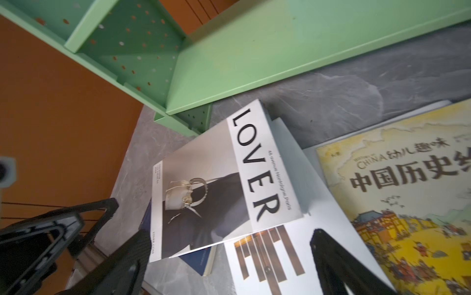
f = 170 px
finger-to-yellow picture book at (407, 204) gap: 22.9 cm
